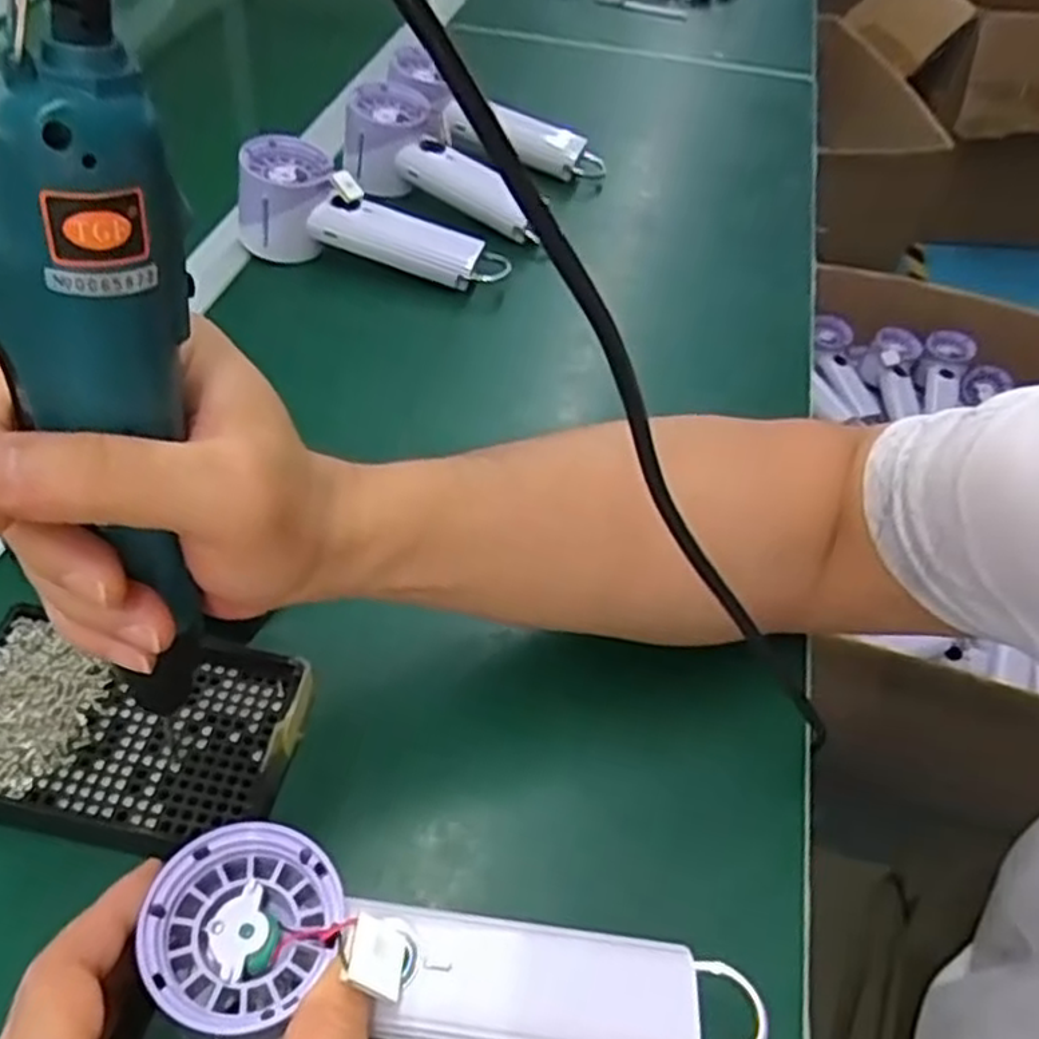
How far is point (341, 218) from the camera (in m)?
0.567
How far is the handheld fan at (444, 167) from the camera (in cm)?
65.7
